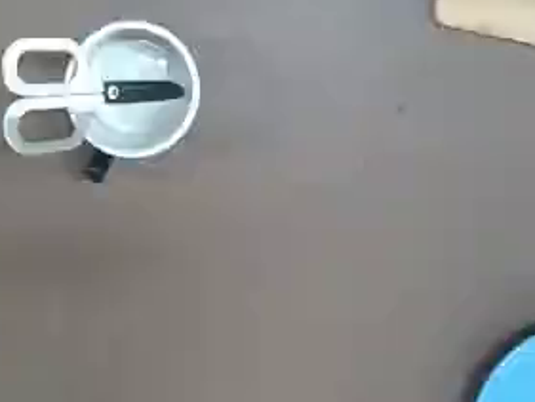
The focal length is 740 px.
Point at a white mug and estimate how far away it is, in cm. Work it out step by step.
Position in the image: (128, 50)
Endpoints: (100, 29), (100, 151)
Size in pixels = 151 - 29 = 122 px
True size: about 8.6 cm
Depth = focal length * true size / size in pixels = 740 * 8.6 / 122 = 52.2 cm
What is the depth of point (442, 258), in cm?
63.5
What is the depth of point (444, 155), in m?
0.617
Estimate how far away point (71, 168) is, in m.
0.618
